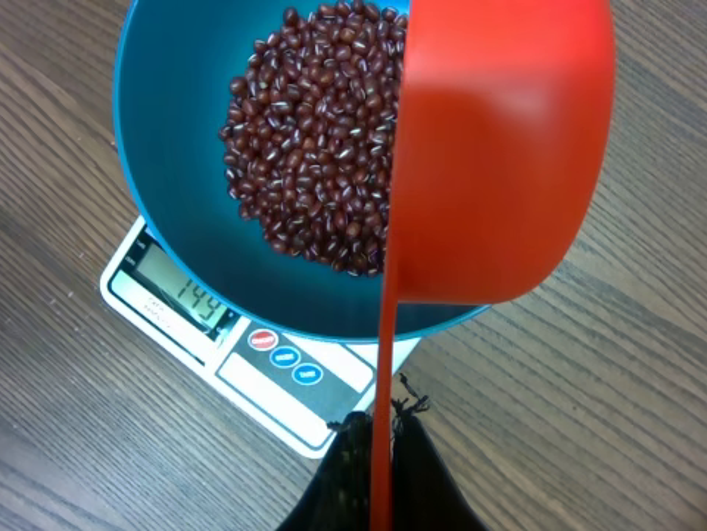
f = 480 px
**Question:** Which is the closer of the two, the spot at <351, 263> or the spot at <177, 307>?
A. the spot at <351, 263>
B. the spot at <177, 307>
**Answer:** A. the spot at <351, 263>

**Question:** Depth check: which is nearer the camera, the spot at <690, 152> or the spot at <0, 465>?
A. the spot at <690, 152>
B. the spot at <0, 465>
**Answer:** A. the spot at <690, 152>

**Question:** what is distance of the spot at <675, 446> to the camera
A. 491 mm
B. 169 mm
C. 242 mm
D. 345 mm
**Answer:** C. 242 mm

**Question:** Based on this photo, what's the distance between the spot at <177, 307> and the spot at <0, 465>?
A. 141 mm
B. 50 mm
C. 84 mm
**Answer:** A. 141 mm

**Question:** Looking at this photo, what's the depth of the spot at <52, 133>?
A. 137 mm
B. 67 mm
C. 281 mm
D. 32 mm
**Answer:** C. 281 mm

**Question:** need distance the spot at <675, 446> to the spot at <690, 152>
A. 158 mm
B. 81 mm
**Answer:** A. 158 mm

**Question:** Find the distance between the spot at <206, 304> and the camera.
A. 130 mm
B. 254 mm
**Answer:** B. 254 mm

